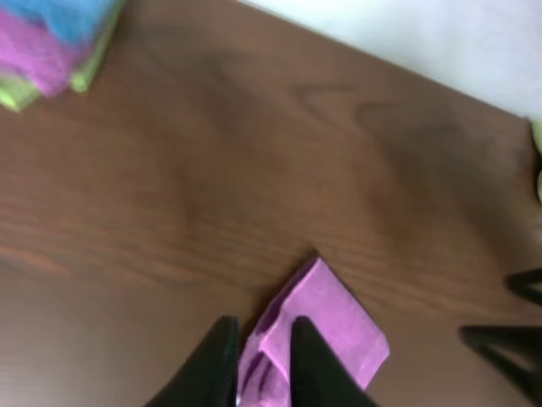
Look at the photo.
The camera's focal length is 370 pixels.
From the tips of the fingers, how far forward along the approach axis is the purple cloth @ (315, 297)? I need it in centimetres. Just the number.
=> 21.7
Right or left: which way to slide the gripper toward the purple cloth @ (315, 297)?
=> right
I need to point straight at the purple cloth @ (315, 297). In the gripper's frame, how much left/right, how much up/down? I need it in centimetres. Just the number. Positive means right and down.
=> 5.4, 17.3
